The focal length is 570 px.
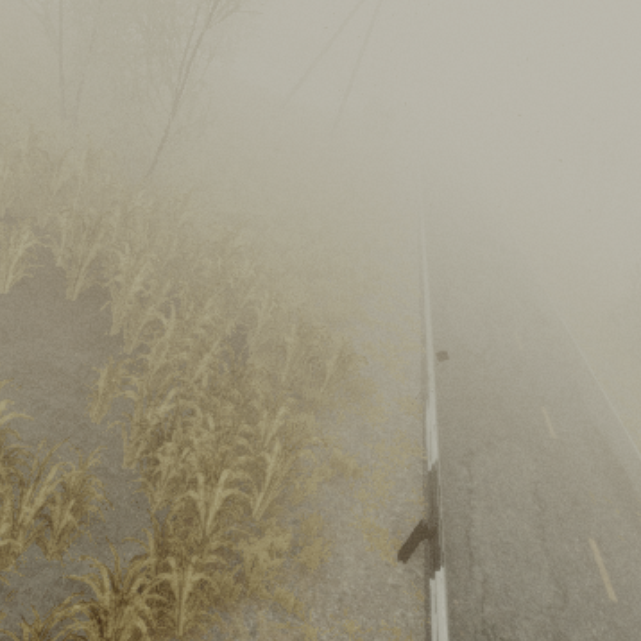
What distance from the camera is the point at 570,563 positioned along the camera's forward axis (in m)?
10.3

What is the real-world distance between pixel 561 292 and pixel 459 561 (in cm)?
2381

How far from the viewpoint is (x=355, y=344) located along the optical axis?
1491 cm

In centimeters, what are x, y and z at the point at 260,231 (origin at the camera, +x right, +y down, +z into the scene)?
(-172, -275, 1844)

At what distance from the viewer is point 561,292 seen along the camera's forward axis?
97.8ft

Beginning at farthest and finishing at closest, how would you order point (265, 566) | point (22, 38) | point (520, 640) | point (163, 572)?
point (22, 38), point (520, 640), point (265, 566), point (163, 572)

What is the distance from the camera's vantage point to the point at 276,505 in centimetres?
887

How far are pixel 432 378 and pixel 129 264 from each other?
7809mm

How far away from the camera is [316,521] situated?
885cm

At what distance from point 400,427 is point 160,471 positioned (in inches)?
230

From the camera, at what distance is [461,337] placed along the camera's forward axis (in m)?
17.8

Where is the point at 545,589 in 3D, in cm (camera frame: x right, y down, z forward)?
(395, 472, 944)

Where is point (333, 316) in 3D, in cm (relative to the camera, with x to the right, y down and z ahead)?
(46, -11, 1523)

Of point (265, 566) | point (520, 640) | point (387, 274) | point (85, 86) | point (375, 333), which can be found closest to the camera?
point (265, 566)

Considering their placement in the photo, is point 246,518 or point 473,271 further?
point 473,271

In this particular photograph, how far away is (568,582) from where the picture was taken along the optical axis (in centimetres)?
981

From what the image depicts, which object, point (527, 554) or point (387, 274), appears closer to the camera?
point (527, 554)

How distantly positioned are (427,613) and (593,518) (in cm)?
571

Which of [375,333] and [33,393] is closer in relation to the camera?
[33,393]

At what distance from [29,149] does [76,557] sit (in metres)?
10.2

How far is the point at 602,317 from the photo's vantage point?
27.4m

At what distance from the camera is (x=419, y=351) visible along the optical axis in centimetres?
1604

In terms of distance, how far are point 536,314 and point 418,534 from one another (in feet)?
56.3
